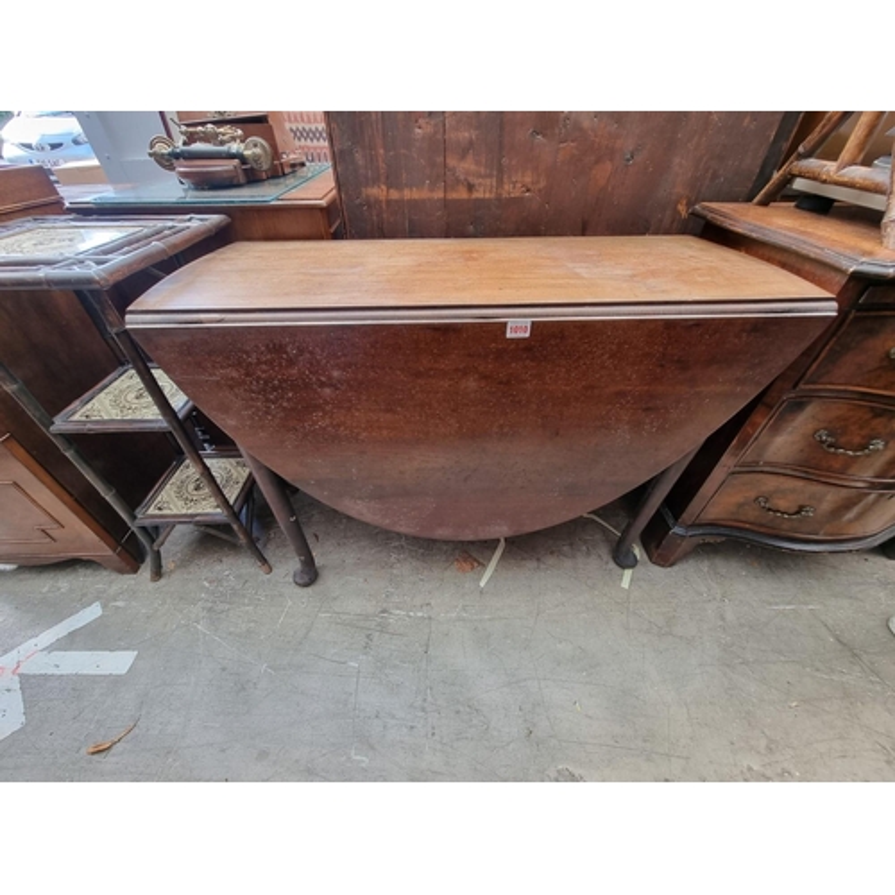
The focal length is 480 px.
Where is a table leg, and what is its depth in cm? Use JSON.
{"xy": [285, 518], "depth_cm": 106.7}
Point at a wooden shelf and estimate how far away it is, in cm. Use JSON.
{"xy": [122, 405], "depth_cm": 101.7}
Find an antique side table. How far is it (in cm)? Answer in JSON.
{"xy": [477, 366], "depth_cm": 77.2}
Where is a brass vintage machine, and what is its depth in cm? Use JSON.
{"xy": [224, 153], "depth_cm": 104.5}
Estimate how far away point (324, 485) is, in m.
0.937
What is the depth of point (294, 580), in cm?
120.0
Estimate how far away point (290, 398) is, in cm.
80.4
